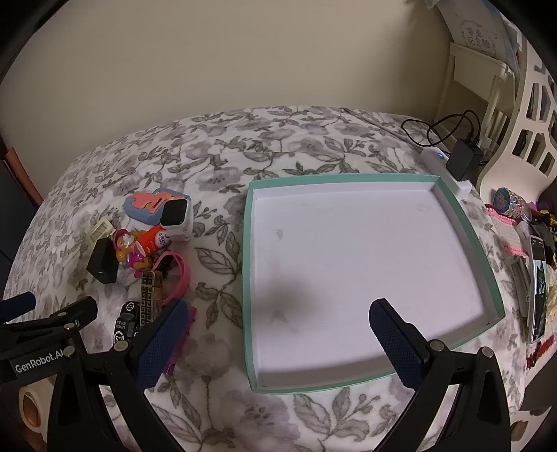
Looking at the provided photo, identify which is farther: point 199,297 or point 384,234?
point 384,234

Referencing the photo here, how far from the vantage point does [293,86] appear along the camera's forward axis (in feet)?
1.440

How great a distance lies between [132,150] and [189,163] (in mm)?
256

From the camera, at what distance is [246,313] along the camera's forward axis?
0.176m

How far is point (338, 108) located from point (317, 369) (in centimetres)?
53.9

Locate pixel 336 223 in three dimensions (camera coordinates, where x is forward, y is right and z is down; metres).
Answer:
(0.250, 0.070, -0.019)

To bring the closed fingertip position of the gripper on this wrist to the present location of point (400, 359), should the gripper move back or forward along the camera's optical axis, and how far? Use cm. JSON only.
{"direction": "back", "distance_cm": 6.1}

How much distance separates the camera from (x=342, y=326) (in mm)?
184

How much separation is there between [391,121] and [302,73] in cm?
24.8

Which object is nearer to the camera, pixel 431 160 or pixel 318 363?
pixel 318 363

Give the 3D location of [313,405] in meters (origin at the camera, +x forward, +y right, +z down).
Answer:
(0.144, 0.032, 0.146)

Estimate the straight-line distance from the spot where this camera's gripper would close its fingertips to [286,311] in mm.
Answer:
76

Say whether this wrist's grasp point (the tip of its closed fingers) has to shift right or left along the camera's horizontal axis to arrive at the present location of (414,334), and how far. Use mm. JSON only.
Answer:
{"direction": "right", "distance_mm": 56}

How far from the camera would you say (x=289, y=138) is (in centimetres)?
36.7

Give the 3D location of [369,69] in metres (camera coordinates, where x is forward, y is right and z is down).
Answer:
(0.377, 0.233, -0.434)

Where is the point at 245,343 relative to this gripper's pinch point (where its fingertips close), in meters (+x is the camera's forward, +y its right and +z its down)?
(0.032, -0.027, 0.050)

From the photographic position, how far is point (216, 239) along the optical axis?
0.253 meters

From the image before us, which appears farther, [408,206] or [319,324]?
[408,206]

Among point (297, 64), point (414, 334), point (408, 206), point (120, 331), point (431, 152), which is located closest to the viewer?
point (414, 334)

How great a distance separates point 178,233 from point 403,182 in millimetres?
308

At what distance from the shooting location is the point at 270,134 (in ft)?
1.248

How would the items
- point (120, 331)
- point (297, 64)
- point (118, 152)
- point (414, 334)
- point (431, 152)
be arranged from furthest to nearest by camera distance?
1. point (118, 152)
2. point (297, 64)
3. point (431, 152)
4. point (120, 331)
5. point (414, 334)

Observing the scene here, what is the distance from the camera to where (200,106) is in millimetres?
479

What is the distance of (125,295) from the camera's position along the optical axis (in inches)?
8.48

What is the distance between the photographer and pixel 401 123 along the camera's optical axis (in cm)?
41.0

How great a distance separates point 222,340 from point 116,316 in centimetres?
14.8

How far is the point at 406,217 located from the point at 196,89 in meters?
0.572
